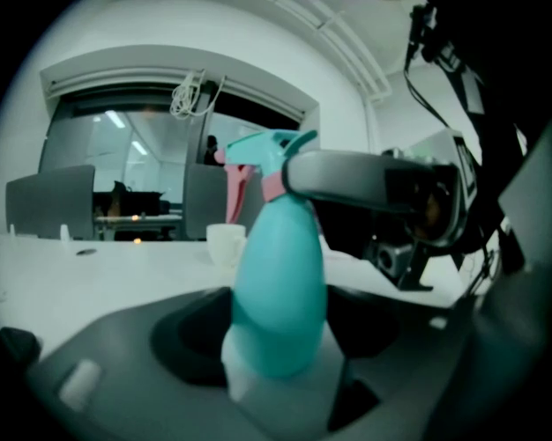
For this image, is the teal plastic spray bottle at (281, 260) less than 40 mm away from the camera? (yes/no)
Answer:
no
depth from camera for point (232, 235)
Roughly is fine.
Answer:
about 236 mm
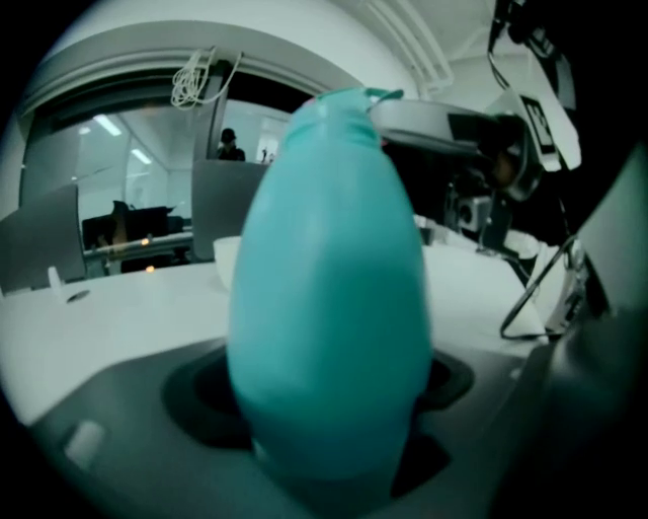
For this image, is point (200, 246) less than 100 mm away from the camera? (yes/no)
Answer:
no
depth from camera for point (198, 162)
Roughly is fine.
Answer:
about 248 mm
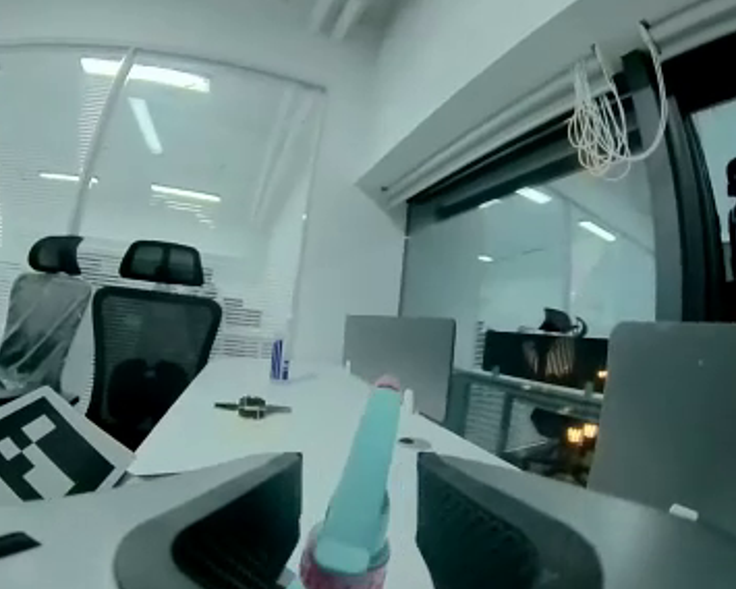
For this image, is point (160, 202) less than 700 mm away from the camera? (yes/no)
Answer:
no
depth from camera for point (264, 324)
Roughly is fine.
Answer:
about 1573 mm
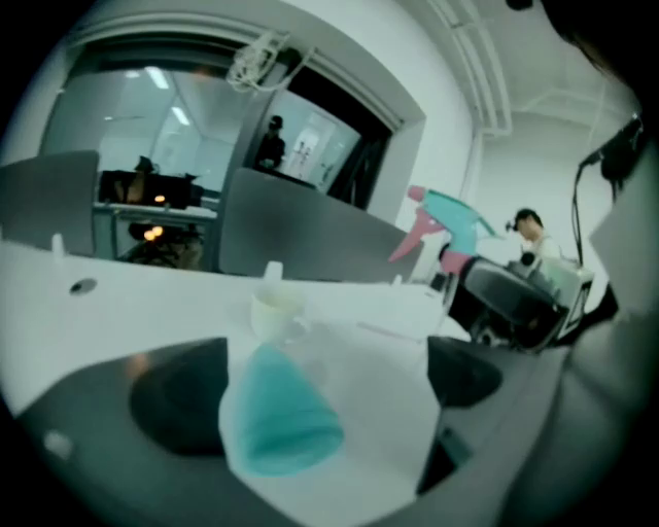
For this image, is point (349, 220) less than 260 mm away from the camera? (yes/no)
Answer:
no
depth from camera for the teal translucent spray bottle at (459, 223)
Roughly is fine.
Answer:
about 99 mm
